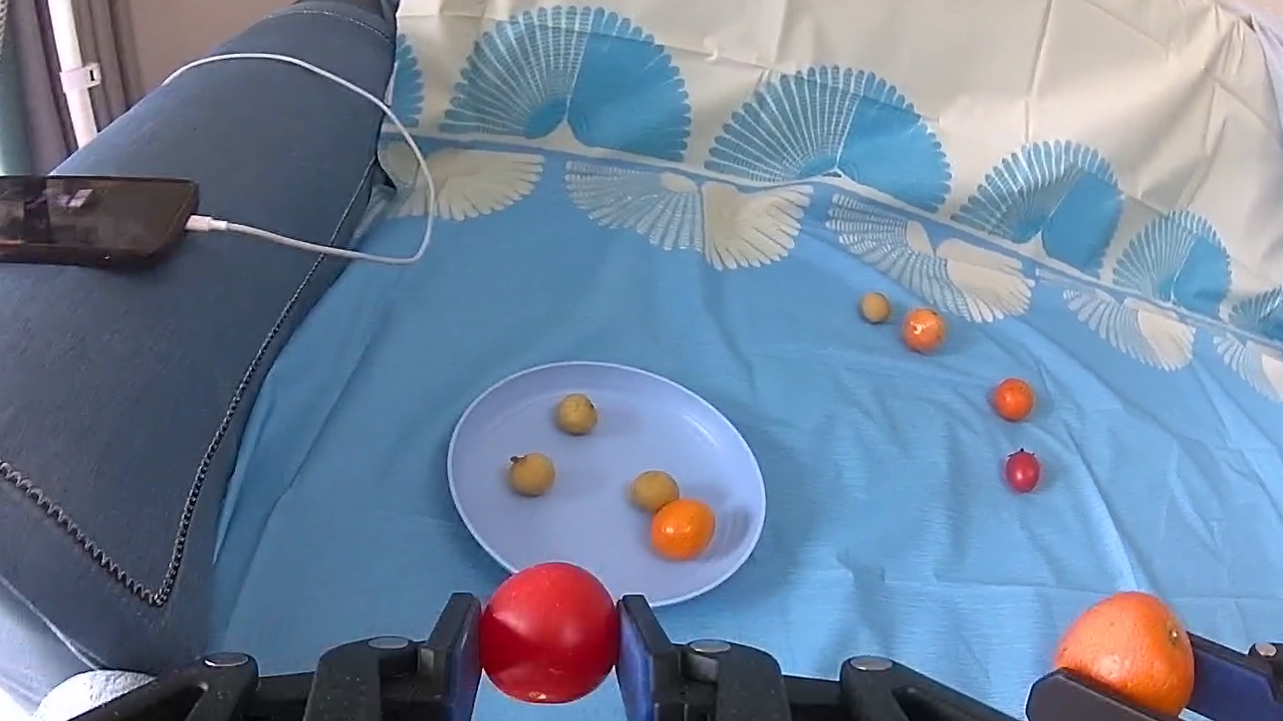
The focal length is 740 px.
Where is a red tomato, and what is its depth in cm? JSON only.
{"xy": [548, 627], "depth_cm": 13.7}
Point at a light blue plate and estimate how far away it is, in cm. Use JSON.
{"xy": [652, 420], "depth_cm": 50.3}
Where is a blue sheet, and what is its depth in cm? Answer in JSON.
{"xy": [797, 371], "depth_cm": 56.9}
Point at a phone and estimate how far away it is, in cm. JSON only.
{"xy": [11, 218], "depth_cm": 32.5}
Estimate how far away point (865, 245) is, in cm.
69.7
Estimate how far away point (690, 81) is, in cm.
69.3
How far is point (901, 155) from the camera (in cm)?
69.5
